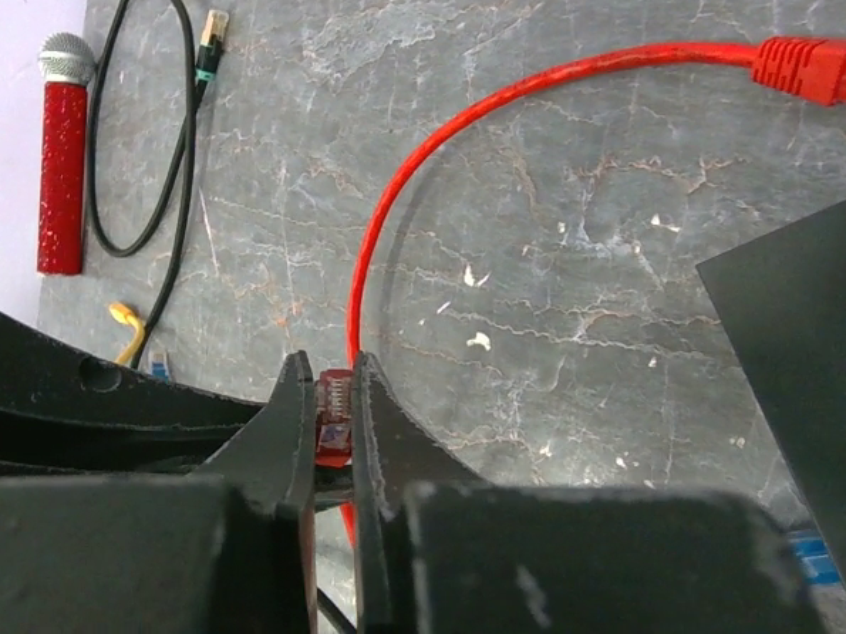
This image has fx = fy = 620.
Which is nearer the gripper: the dark box at (839, 378), or the red plug at (332, 414)?
1: the red plug 2: the dark box
1
